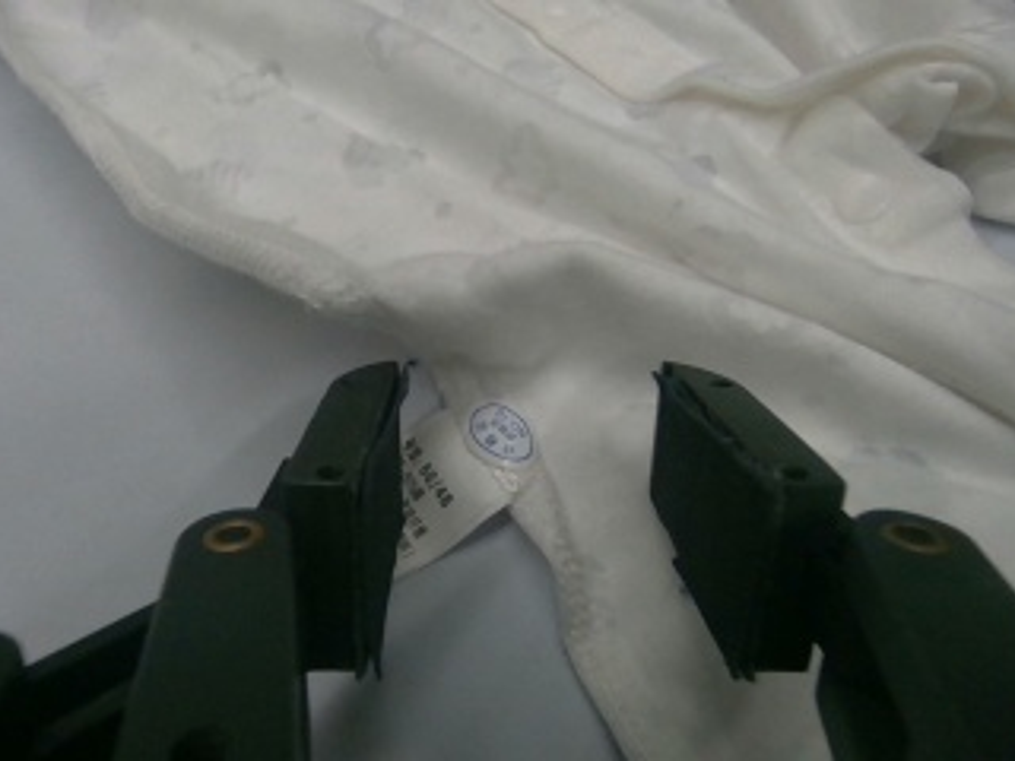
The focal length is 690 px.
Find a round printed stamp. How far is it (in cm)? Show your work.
Location: (499, 432)
Edges: (475, 409), (529, 462)
Span in the image = √((529 - 475)² + (462 - 409)²) = 76 px
Physical span ≈ 1.0 cm
Distance from the camera = focal length × physical span / span in the image = 690 × 1.0 / 76 = 9.1 cm
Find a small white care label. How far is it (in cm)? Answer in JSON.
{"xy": [455, 496], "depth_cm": 9.0}
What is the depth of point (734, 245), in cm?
10.7
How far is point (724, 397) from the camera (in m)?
0.084
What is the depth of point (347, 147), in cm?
13.3
